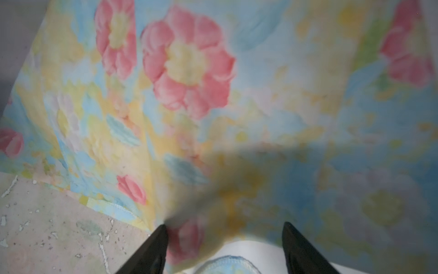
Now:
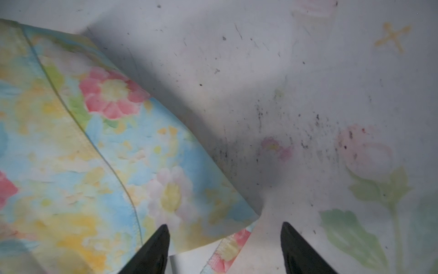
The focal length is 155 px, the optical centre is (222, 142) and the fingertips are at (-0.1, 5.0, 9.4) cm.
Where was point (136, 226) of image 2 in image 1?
[308, 213]
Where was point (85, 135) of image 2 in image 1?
[347, 80]
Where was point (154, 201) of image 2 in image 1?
[348, 197]
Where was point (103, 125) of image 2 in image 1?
[374, 80]
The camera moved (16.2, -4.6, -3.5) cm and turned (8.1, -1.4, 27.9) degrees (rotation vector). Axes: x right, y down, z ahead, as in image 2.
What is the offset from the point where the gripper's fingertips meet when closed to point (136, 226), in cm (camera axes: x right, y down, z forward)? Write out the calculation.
Same point in image 1: (308, 213)
Lens distortion: small
Without the rotation = (308, 213) rotated by (-8.1, 1.4, -27.9) degrees = (349, 187)
Shift in x = 349 - 136 = 213 px
Pixels from centre = 349 - 222 = 127 px
Depth = (focal length * move right - pixels from centre * move ahead) / shift = (155 * 16.2 - 127 * (-3.5)) / 213 = (2511 - (-444.5)) / 213 = 2955.5 / 213 = 13.9 cm
Right of the camera ≈ -7.8 cm
Down from the camera ≈ 7.1 cm
Offset = (right, down, depth) - fingertips = (-7.8, 7.1, 13.9) - (-0.1, 5.0, 9.4) = (-7.7, 2.1, 4.5) cm
Between the fingers? no
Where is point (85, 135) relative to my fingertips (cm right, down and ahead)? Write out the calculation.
Same point in image 1: (347, 80)
Lens distortion: small
Without the rotation = (347, 80) rotated by (-8.1, 1.4, -27.9) degrees = (308, 54)
Shift in x = 308 - 85 = 223 px
Pixels from centre = 308 - 222 = 86 px
Depth = (focal length * move right - pixels from centre * move ahead) / shift = (155 * 16.2 - 86 * (-3.5)) / 223 = (2511 - (-301)) / 223 = 2812 / 223 = 12.6 cm
Right of the camera = (x - centre x) * depth / focal length = (85 - 222) * 12.6 / 155 = -11.1 cm
Down from the camera = (y - centre y) * depth / focal length = (135 - 142) * 12.6 / 155 = -0.6 cm
Offset = (right, down, depth) - fingertips = (-11.1, -0.6, 12.6) - (-0.1, 5.0, 9.4) = (-11.0, -5.6, 3.2) cm
Between the fingers? no
